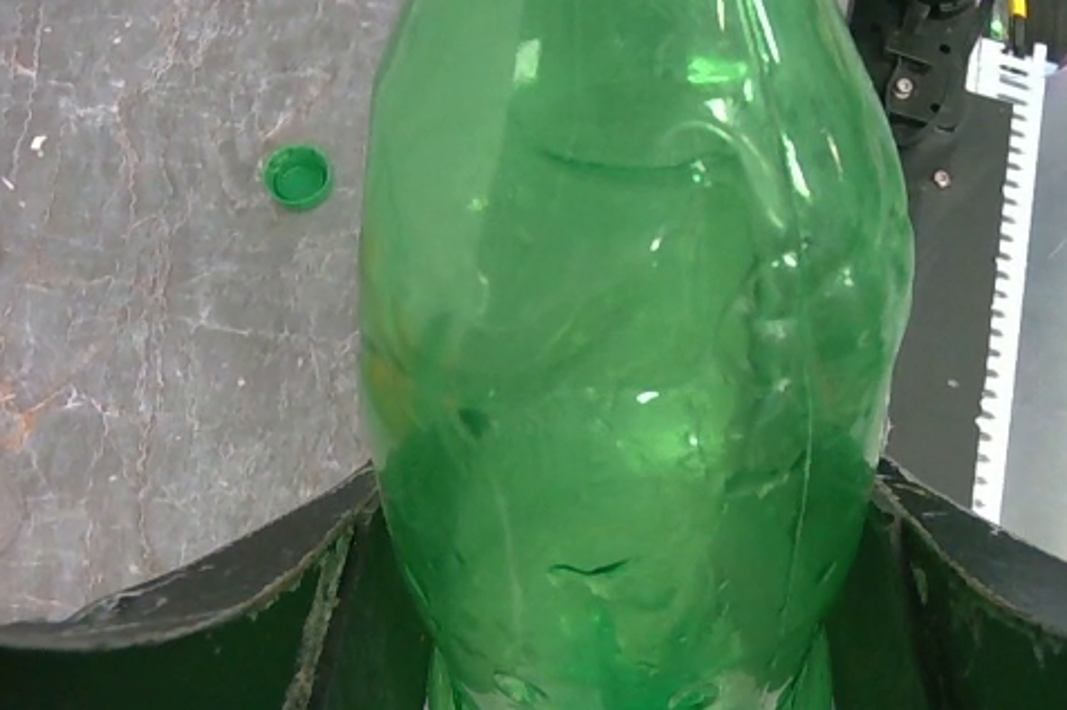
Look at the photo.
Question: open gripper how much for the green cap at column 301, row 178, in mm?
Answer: about 32 mm

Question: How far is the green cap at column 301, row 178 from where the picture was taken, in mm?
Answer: about 416 mm

